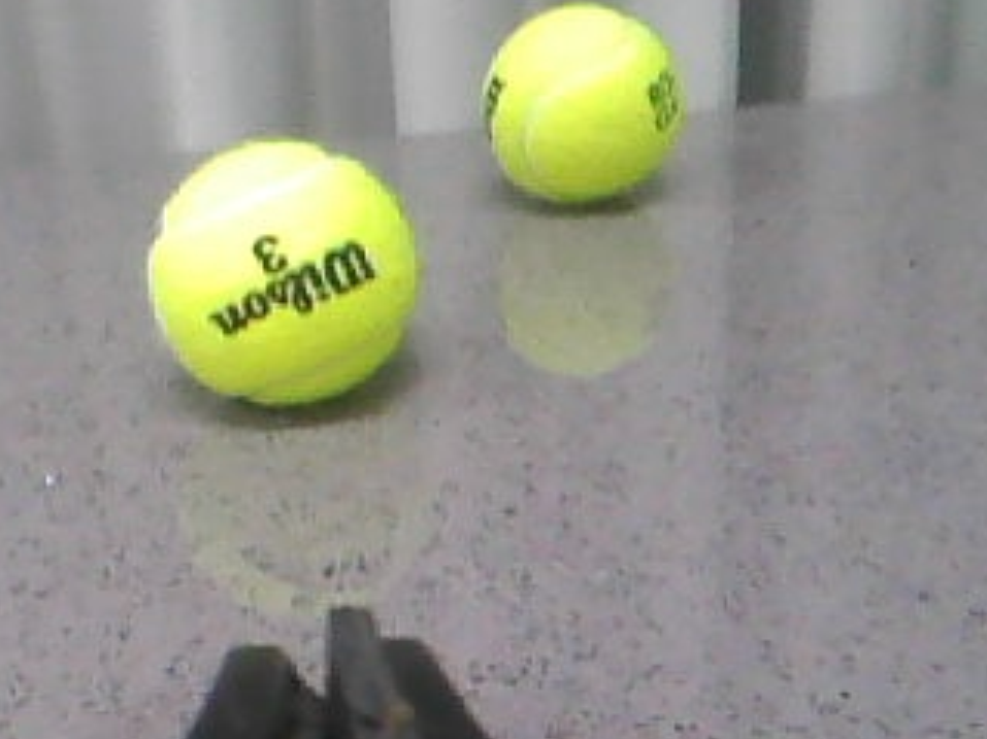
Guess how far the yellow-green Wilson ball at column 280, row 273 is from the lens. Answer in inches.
14.2
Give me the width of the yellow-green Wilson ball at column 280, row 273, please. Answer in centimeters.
6.6
